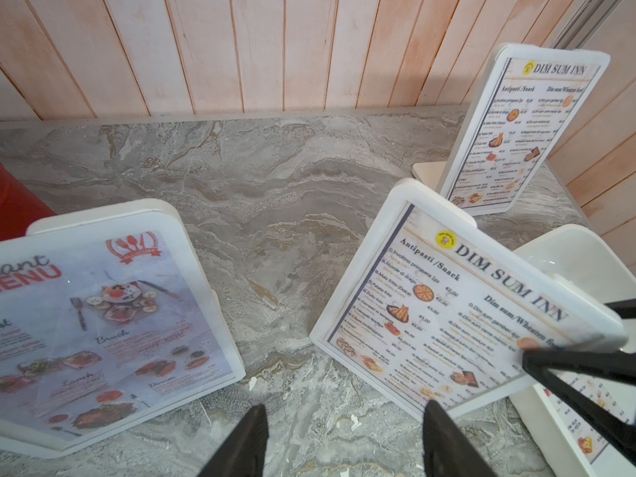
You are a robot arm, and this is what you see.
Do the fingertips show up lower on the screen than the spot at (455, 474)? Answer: no
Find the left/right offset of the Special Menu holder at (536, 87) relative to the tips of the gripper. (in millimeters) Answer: right by 219 mm
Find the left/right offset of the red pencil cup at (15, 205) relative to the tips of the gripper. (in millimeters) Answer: left by 285 mm
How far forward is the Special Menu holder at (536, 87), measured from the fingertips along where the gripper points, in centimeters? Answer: approximately 30.2 cm
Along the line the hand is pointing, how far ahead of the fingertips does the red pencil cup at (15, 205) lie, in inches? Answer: approximately 6.8 in
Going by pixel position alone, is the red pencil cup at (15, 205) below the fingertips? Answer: no
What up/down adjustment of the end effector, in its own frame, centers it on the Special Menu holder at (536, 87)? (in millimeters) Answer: up by 102 mm
